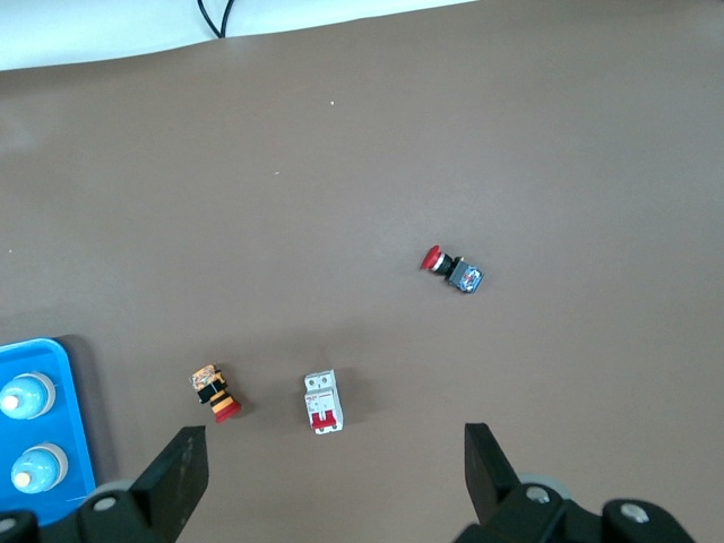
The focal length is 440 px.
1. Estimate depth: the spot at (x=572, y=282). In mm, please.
Approx. 620 millimetres.
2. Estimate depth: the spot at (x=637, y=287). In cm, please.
Approx. 61.8 centimetres.
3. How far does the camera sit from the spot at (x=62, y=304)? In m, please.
Approx. 0.631 metres.
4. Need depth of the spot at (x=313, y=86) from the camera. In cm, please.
Approx. 62.8 centimetres.
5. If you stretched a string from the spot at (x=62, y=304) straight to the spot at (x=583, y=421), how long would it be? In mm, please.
Approx. 768 millimetres.
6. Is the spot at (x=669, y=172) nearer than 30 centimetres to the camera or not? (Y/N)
N.
